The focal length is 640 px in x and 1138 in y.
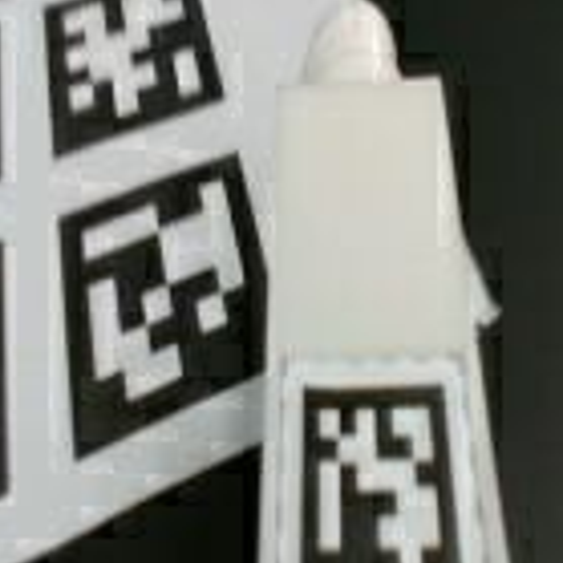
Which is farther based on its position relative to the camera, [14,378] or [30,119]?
[30,119]

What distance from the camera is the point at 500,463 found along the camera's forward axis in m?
0.134

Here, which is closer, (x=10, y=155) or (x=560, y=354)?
(x=560, y=354)

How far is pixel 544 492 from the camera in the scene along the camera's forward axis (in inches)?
5.14

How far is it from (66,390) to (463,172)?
0.107 metres

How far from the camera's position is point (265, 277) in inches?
6.39

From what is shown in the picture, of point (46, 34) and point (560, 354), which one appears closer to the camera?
point (560, 354)

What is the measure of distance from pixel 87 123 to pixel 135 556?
3.45 inches

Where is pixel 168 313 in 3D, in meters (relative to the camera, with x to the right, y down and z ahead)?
(-0.027, 0.005, 0.159)

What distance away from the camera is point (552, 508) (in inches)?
5.08

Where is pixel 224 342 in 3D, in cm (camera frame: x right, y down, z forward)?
(-1.3, 0.8, 15.4)

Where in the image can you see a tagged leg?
(374,297)

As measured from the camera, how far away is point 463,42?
20.1 centimetres

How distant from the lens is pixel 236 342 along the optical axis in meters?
0.154

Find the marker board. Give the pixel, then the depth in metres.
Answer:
(50, 176), 0.184 metres

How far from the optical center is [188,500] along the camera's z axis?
0.445 feet

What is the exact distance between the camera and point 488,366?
5.73 inches

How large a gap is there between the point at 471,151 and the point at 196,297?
0.263 ft

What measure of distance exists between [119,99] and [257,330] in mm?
69
